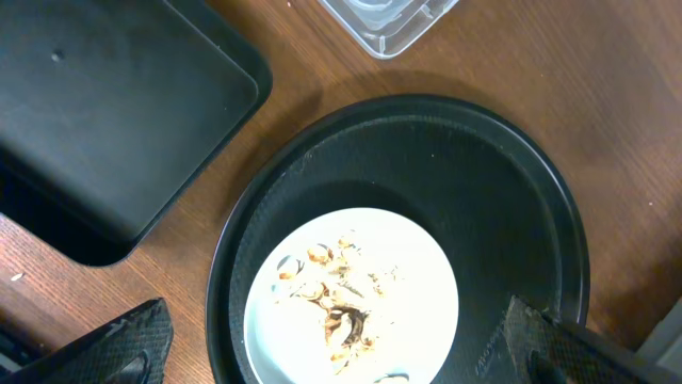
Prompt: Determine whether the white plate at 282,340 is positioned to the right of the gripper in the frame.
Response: No

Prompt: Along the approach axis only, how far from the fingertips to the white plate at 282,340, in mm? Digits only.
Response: 138

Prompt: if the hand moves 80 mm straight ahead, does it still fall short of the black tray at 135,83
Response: Yes

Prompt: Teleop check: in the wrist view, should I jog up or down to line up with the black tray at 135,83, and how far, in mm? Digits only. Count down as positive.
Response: -32

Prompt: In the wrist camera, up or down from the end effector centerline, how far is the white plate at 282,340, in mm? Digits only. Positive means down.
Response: +172

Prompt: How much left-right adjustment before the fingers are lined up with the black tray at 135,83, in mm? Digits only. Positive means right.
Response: -156

